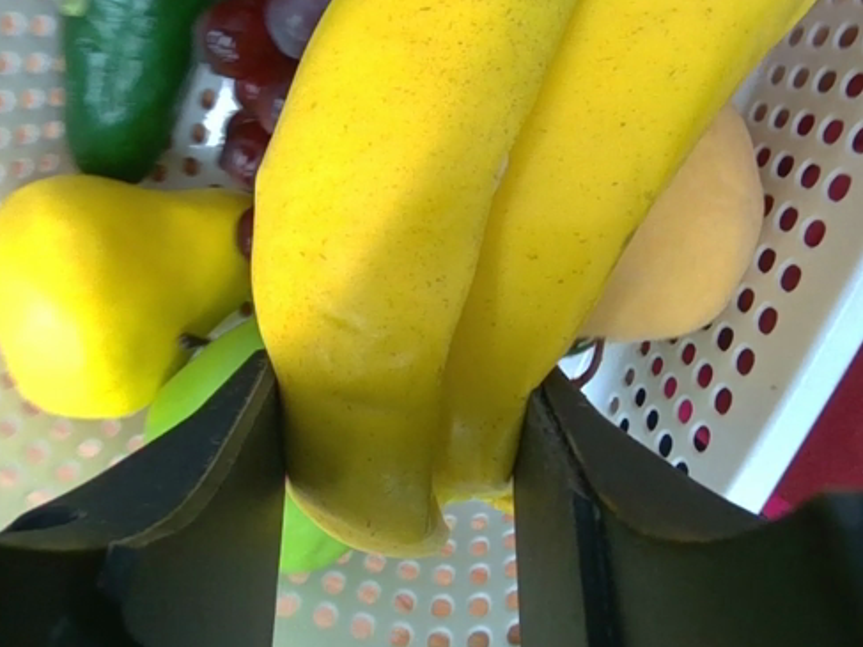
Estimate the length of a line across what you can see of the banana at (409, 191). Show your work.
True size ≈ 3.6 cm
Edge pixels: (266, 155), (487, 211)
Size in the image = sqrt((487 - 266)^2 + (211 - 155)^2) = 228 px
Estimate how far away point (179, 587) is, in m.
0.072
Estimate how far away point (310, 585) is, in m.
0.234
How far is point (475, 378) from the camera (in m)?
0.121
